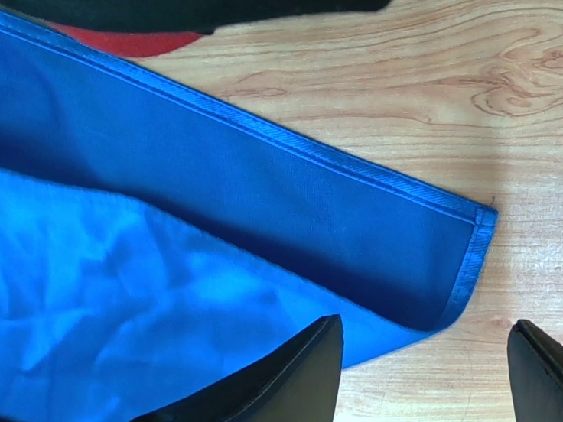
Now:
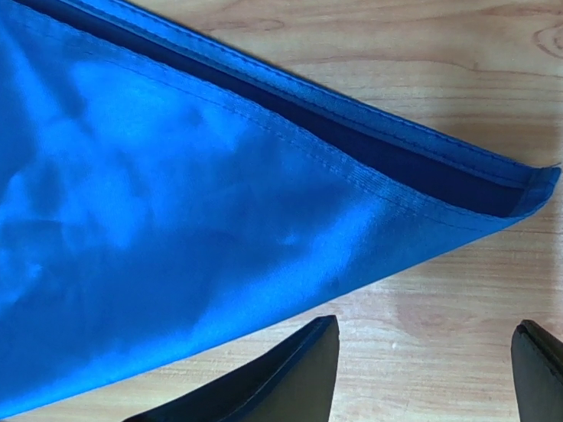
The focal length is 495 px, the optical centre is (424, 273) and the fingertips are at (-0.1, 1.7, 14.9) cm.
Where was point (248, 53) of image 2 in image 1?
[258, 114]
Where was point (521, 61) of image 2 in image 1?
[463, 116]
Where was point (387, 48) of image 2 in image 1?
[363, 108]
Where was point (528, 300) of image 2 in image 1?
[478, 301]
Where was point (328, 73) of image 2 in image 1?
[318, 127]
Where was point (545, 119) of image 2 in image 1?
[482, 158]
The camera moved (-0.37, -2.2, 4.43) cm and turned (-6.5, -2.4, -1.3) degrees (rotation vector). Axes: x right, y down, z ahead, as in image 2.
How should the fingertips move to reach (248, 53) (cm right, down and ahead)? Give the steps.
Same point in image 1: (258, 114)
Lens distortion: small
Corrected for the turn = (258, 114) rotated by (6.5, 2.4, 1.3) degrees = (278, 48)
Disparity in x = 278 - 248 = 30 px
Pixels from centre = 278 - 424 = -146 px
Depth = (focal length * move right - pixels from centre * move ahead) / disparity = (495 * (-0.37) - (-146) * 4.43) / 30 = (-183.15 - (-646.78)) / 30 = 463.63 / 30 = 15.5 cm
Right of the camera = (x - centre x) * depth / focal length = (248 - 424) * 15.5 / 495 = -5.5 cm
Down from the camera = (y - centre y) * depth / focal length = (53 - 273) * 15.5 / 495 = -6.9 cm
Offset = (right, down, depth) - fingertips = (-5.5, -6.9, 15.5) - (-0.1, 1.7, 14.9) = (-5.4, -8.6, 0.6) cm
Between the fingers? no
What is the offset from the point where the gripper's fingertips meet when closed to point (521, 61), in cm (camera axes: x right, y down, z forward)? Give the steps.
Same point in image 1: (463, 116)
Lens distortion: small
Corrected for the turn = (463, 116) rotated by (6.5, 2.4, 1.3) degrees = (491, 52)
Disparity in x = 491 - 521 = -30 px
Pixels from centre = 491 - 424 = 67 px
Depth = (focal length * move right - pixels from centre * move ahead) / disparity = (495 * (-0.37) - 67 * 4.43) / (-30) = (-183.15 - 296.81) / (-30) = -479.96 / (-30) = 16.0 cm
Right of the camera = (x - centre x) * depth / focal length = (521 - 424) * 16.0 / 495 = 3.1 cm
Down from the camera = (y - centre y) * depth / focal length = (61 - 273) * 16.0 / 495 = -6.9 cm
Offset = (right, down, depth) - fingertips = (3.1, -6.9, 16.0) - (-0.1, 1.7, 14.9) = (3.2, -8.6, 1.1) cm
Between the fingers? no
